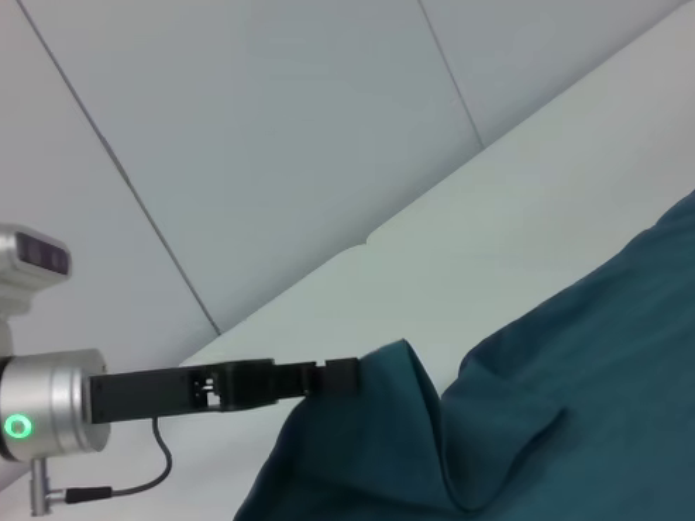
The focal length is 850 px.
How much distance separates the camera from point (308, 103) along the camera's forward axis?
35.61 inches

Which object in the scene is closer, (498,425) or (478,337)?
(498,425)

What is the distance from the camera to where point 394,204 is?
0.970 meters

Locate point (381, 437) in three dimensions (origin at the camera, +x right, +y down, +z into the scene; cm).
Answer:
(1.8, 9.6, 46.7)

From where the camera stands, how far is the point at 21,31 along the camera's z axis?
2.483 feet

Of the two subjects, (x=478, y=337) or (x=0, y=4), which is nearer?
(x=478, y=337)

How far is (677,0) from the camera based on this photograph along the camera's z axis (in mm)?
1120

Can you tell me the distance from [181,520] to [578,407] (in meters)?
0.277

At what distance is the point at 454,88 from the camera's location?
38.97 inches

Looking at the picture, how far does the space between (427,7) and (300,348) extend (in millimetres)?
438

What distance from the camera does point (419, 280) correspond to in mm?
749

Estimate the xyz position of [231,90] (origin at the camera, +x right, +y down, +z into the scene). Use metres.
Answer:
(-0.117, -0.172, 0.862)

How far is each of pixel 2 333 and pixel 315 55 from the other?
53.0cm

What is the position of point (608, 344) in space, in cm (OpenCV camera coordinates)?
(15.4, 5.0, 51.3)

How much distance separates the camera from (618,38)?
109.3 centimetres

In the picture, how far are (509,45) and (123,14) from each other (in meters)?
0.456

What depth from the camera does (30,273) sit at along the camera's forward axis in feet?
1.526

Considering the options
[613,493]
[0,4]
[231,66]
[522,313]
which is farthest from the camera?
[231,66]

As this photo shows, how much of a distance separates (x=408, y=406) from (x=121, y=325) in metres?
0.464

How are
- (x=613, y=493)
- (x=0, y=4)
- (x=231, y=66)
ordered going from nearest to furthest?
(x=613, y=493) < (x=0, y=4) < (x=231, y=66)

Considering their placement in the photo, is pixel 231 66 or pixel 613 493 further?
pixel 231 66

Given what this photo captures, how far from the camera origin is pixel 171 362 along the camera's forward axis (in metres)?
0.872

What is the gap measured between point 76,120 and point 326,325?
30.2 centimetres
